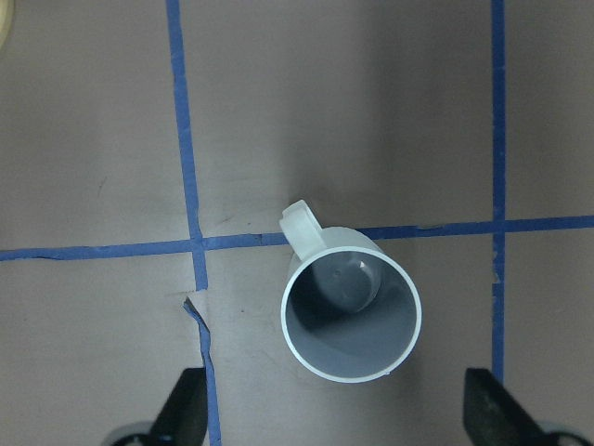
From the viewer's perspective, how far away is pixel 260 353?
13.92 inches

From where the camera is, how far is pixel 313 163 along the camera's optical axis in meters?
0.33

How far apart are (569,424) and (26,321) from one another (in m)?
0.46

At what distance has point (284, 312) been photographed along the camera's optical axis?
0.26 metres

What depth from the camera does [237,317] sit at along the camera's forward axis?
1.143 feet

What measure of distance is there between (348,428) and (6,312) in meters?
0.30

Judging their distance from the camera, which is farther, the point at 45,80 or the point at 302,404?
the point at 302,404

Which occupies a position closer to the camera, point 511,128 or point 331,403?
point 511,128

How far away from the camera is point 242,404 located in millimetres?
360

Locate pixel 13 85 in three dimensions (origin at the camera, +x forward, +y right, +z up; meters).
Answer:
(0.316, -0.213, 0.101)

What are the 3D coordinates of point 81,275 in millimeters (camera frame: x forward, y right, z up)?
(339, -174, -42)

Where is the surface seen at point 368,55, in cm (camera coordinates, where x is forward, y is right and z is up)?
(31.9, 5.0, 12.4)

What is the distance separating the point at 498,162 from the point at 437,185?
50 mm

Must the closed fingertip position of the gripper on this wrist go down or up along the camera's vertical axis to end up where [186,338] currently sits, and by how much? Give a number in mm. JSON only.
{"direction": "down", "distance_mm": 36}

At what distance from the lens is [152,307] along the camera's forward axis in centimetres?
34.5

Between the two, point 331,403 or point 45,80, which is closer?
point 45,80

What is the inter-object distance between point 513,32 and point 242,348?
32.2cm

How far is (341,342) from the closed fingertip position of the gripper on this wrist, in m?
0.14

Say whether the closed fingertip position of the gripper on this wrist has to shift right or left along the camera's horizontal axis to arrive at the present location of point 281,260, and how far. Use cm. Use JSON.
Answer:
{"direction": "left", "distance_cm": 2.7}

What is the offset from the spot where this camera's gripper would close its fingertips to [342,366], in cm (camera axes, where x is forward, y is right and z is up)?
(11.1, 1.5, -3.3)

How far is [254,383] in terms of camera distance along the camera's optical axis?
1.173ft

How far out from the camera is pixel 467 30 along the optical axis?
0.32 metres

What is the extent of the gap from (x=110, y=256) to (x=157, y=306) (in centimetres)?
5.3

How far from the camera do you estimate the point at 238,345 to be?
0.35 meters

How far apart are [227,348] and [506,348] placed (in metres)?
0.23
